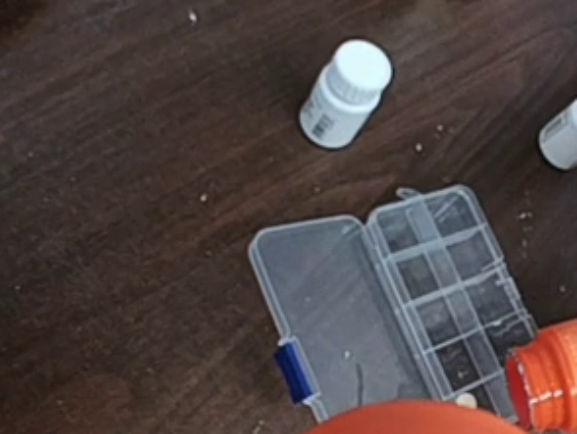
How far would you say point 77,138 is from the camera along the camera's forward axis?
1.058 feet

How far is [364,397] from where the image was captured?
0.307 meters

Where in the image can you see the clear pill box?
(391,309)

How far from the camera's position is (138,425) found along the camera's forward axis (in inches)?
10.95

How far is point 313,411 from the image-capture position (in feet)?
0.971

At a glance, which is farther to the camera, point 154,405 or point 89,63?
point 89,63

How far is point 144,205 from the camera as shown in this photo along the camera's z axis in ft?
1.045

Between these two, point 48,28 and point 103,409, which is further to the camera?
point 48,28

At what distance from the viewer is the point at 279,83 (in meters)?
0.368

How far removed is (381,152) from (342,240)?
0.062 m

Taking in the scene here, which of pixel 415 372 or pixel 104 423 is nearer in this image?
pixel 104 423

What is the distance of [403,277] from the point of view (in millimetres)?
326

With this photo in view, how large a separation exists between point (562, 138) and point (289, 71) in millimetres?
172

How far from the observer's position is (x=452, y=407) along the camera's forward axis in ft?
0.290

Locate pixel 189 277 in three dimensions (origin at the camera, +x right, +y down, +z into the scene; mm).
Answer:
(-47, 29, 311)

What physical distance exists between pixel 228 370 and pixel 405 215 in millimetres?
121

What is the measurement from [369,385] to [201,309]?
0.287 ft

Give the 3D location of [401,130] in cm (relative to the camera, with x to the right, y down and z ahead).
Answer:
(6.5, -5.0, 37.8)

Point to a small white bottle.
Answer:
[348, 95]
